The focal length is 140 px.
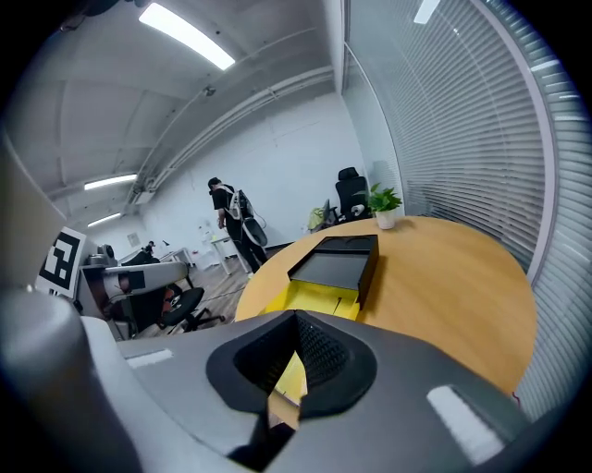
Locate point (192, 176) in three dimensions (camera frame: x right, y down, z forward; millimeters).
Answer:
(-2672, -1561, 2954)

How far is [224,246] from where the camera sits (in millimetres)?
3470

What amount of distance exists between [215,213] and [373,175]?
3.407 m

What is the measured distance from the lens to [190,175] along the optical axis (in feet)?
9.721

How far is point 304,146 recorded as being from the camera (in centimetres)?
222.4

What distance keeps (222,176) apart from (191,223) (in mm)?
1779

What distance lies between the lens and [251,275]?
218.7 cm

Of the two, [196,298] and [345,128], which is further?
[345,128]

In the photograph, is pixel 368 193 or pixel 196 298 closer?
pixel 196 298

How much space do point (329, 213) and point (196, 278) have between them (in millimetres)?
3373

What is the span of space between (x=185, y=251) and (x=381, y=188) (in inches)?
209.77

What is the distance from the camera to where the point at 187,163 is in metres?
2.860

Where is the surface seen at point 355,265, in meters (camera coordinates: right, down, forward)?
(0.156, 0.075, 0.350)

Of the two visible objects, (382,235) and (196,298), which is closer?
(382,235)

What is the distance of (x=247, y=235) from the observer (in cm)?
187.8

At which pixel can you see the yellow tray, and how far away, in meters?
(314, 298), 0.351 meters

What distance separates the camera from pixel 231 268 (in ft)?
9.374

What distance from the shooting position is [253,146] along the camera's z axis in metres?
2.422
